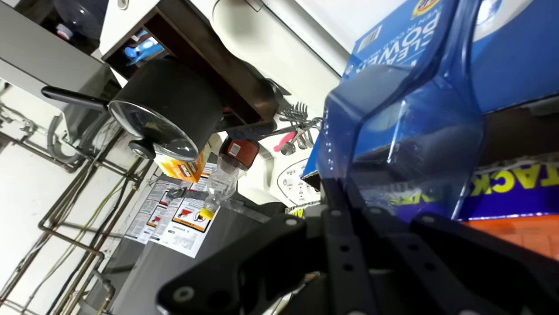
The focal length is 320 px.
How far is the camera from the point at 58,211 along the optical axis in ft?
5.87

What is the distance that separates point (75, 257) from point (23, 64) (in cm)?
103.4

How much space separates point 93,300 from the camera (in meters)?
1.42

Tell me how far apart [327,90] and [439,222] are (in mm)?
502

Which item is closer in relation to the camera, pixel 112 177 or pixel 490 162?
pixel 490 162

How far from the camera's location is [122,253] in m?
1.61

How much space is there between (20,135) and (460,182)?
2.20m

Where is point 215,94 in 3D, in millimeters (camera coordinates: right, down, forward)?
(-132, -130, 637)

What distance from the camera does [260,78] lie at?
2.093 ft

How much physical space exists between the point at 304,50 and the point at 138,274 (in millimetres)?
1050

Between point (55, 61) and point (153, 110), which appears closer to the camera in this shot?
point (153, 110)

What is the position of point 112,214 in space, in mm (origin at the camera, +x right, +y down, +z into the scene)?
(-1025, 330, 1933)

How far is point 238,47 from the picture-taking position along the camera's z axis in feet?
1.84

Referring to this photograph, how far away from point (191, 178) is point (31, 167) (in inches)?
53.40

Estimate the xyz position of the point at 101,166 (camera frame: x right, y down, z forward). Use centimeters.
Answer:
(-109.3, 3.7, 194.6)

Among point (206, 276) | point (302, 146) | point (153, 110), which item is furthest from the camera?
point (302, 146)

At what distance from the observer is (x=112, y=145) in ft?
6.57

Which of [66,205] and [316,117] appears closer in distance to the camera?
[316,117]

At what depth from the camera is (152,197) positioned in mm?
1770

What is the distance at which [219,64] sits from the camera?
58.5cm

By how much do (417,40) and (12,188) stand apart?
2121mm

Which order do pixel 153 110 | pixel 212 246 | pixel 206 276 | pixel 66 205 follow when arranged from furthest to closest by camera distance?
pixel 66 205 → pixel 212 246 → pixel 153 110 → pixel 206 276

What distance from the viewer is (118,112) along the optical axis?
598 mm
